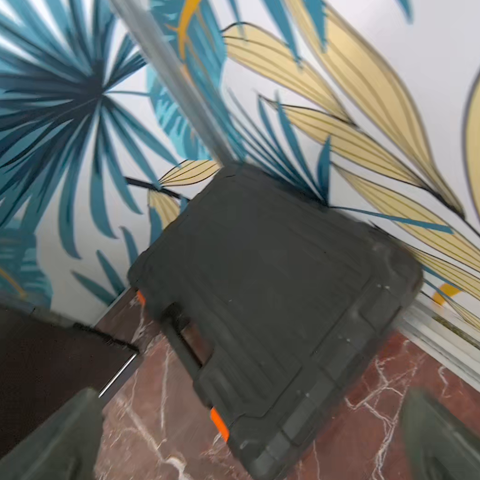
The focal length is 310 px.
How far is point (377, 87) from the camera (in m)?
0.221
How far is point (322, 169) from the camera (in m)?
0.378
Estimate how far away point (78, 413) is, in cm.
8.2
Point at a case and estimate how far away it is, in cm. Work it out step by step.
Pixel: (274, 309)
Endpoints: (194, 389), (333, 209)
Size in pixels = sqrt((333 - 194)**2 + (389 - 209)**2) = 227 px
Real size ~ 27.3 cm
Distance from the camera = focal length * real size / size in pixels = 310 * 27.3 / 227 = 37.3 cm
